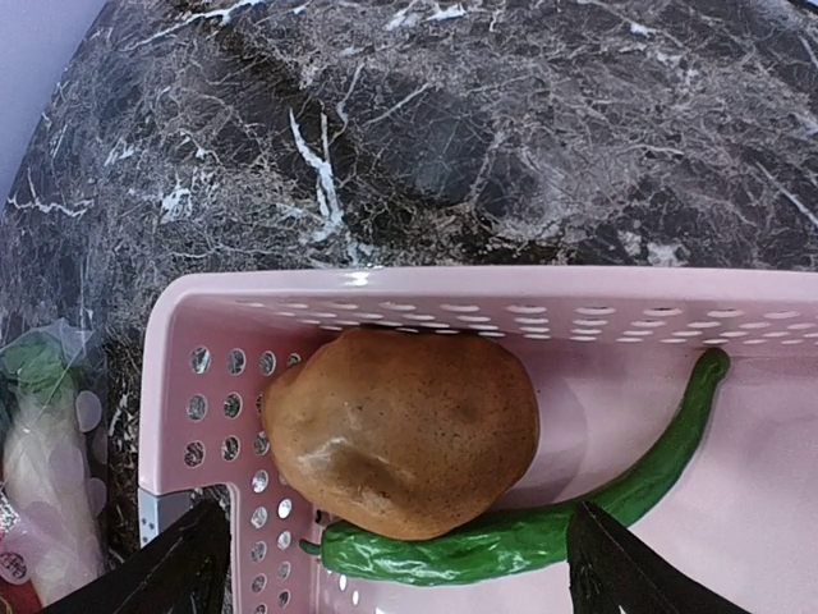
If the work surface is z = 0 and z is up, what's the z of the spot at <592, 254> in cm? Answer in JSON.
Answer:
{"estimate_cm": 0.0}
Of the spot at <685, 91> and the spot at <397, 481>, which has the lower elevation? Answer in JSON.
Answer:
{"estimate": "spot at <685, 91>"}
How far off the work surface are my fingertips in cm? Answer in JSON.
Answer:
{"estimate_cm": 7.0}
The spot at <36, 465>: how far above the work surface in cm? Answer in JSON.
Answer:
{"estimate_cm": 5.8}
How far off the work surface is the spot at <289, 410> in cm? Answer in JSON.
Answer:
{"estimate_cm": 5.6}
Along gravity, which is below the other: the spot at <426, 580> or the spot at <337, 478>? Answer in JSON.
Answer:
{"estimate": "spot at <426, 580>"}
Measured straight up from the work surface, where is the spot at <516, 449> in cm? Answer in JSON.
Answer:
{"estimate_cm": 4.2}
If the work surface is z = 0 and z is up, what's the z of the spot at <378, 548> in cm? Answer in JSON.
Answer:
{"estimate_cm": 3.2}
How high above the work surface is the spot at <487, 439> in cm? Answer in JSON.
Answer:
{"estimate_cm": 4.9}
